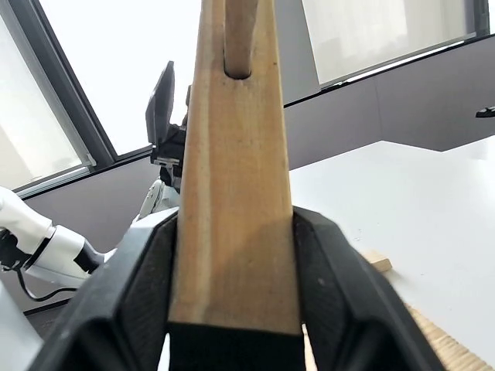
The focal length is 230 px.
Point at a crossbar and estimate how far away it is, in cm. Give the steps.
Position in the image: (244, 30)
Opposite edges: (223, 38), (252, 40)
Span in pixels = √((252 - 223)² + (40 - 38)²) = 29 px
Physical span ≈ 1.1 cm
Depth = focal length × physical span / span in pixels = 230 × 1.1 / 29 = 8.7 cm
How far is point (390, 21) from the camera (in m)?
1.342
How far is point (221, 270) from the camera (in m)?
0.078
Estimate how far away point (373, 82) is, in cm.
132.7
